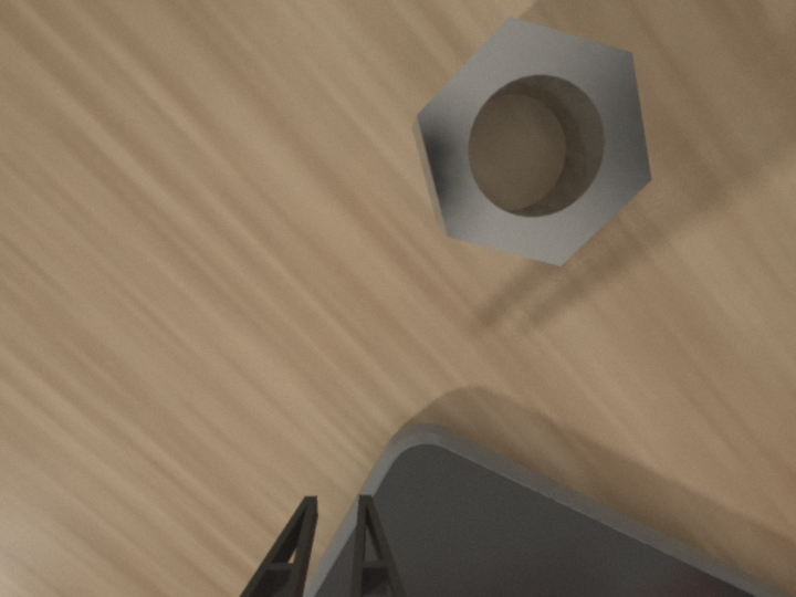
What's the camera's distance to the nut at pixel <587, 123>?
About 9 cm

From what the wrist cam shows, up or down to be dead-on the nut at pixel <587, 123>?
Up

How big is the gap between the gripper tips and the spot at <377, 184>?
About 7 cm

is the nut at pixel <587, 123> more right than the gripper fingers
Write 1 for yes and 0 for no.
1

lateral delta fingertips to the spot at <772, 408>
Right 11 cm

In camera terms, does the TCP go up or down to point at the spot at <0, 45>?
Up

Left or right of the gripper: the spot at <0, 45>?
Left

